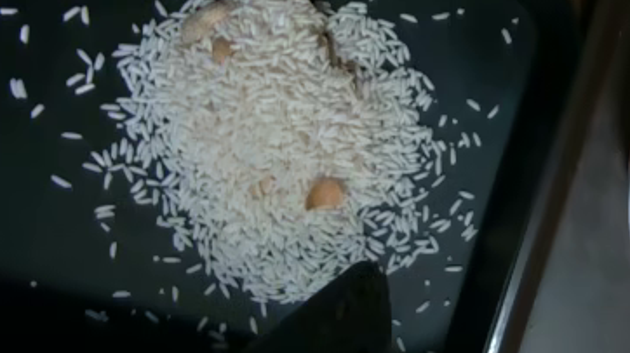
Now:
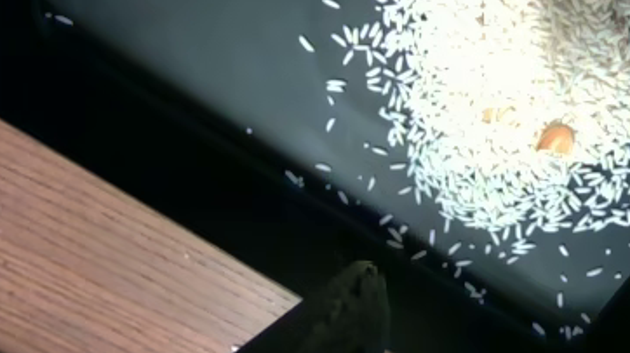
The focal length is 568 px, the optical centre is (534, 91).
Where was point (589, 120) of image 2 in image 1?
[351, 165]
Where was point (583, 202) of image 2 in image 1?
[385, 243]
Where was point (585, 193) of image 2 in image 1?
[383, 235]
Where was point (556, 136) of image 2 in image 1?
[325, 190]
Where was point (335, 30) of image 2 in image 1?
[84, 159]
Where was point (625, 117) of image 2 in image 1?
[390, 151]
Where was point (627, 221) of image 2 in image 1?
[434, 248]
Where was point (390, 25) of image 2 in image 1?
[137, 137]
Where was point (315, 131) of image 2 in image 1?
[101, 261]
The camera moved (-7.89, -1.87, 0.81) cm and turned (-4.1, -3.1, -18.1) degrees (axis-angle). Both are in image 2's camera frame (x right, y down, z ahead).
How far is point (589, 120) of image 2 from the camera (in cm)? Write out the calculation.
Match in image 1: (351, 165)
Lens distortion: small
With the camera's turn undone = (351, 165) rotated by (4.1, 3.1, 18.1) degrees = (377, 69)
Shift in x = 377 - 589 = -212 px
Pixels from centre = 377 - 534 = -157 px
Depth = (focal length * move right - pixels from centre * move ahead) / shift = (568 * (-7.89) - (-157) * 0.81) / (-212) = (-4481.52 - (-127.17)) / (-212) = -4354.35 / (-212) = 20.5 cm
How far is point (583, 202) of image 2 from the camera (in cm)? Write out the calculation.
Match in image 1: (385, 243)
Lens distortion: small
With the camera's turn undone = (385, 243) rotated by (4.1, 3.1, 18.1) degrees = (386, 152)
Shift in x = 386 - 583 = -197 px
Pixels from centre = 386 - 534 = -148 px
Depth = (focal length * move right - pixels from centre * move ahead) / shift = (568 * (-7.89) - (-148) * 0.81) / (-197) = (-4481.52 - (-119.88)) / (-197) = -4361.64 / (-197) = 22.1 cm
